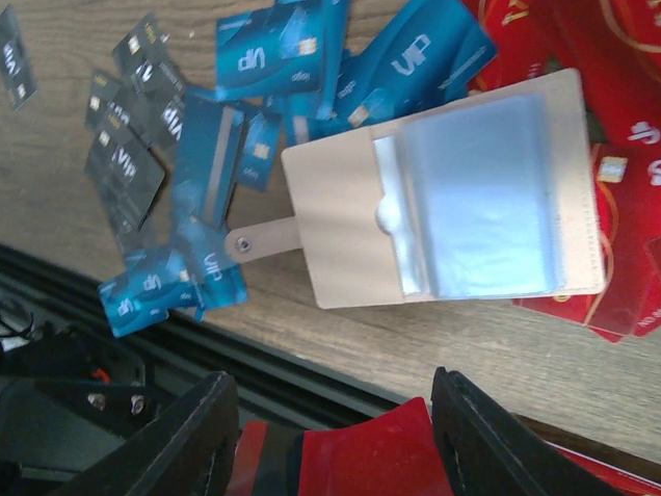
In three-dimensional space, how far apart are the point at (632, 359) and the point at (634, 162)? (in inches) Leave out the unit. 3.7
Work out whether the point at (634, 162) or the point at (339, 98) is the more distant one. point at (339, 98)
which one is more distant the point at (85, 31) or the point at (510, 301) point at (85, 31)
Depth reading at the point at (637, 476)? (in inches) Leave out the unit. 7.9
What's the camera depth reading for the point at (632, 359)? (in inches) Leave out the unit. 7.6
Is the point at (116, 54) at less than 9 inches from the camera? no
